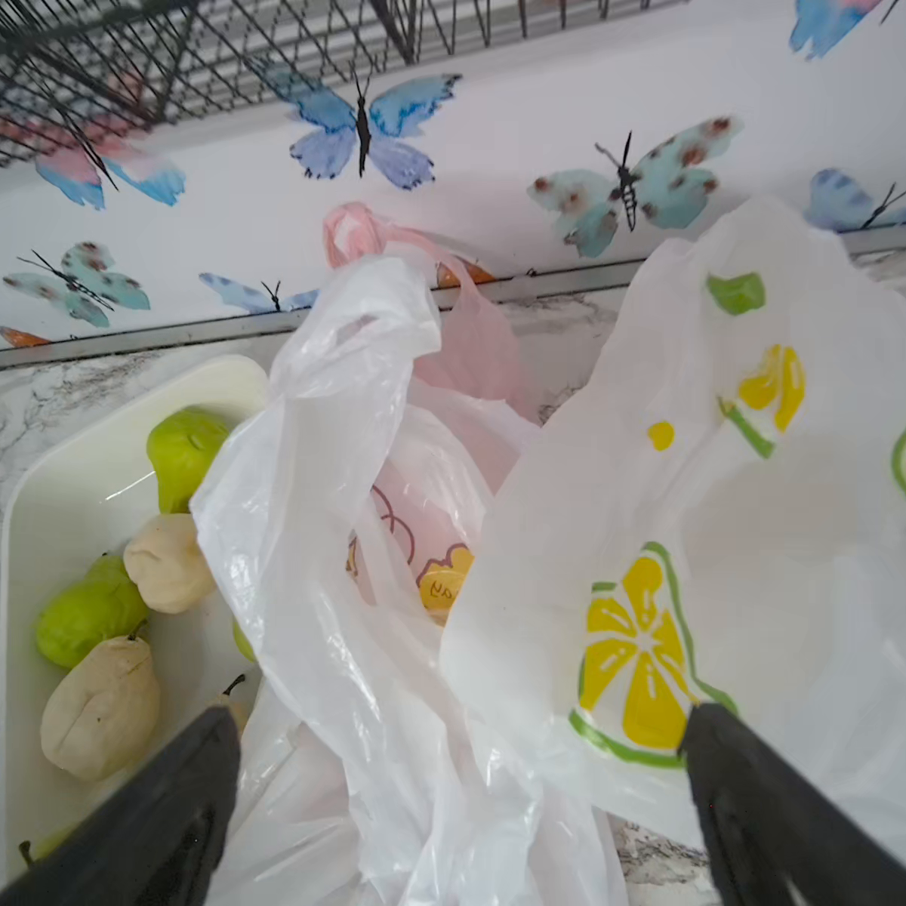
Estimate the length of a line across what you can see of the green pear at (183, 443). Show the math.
Physical size ≈ 7.4 cm
Opposite edges: (157, 492), (202, 409)
Size in the image = √((202 - 157)² + (492 - 409)²) = 94 px
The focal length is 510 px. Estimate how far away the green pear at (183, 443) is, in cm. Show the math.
Distance from the camera = focal length × physical size / size in the image = 510 × 7.4 / 94 = 40.1 cm
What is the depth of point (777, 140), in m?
0.36
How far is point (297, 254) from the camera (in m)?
0.48
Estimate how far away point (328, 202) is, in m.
0.42
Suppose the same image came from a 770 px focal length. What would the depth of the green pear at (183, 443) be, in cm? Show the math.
Distance from the camera = focal length × physical size / size in the image = 770 × 7.4 / 94 = 60.6 cm
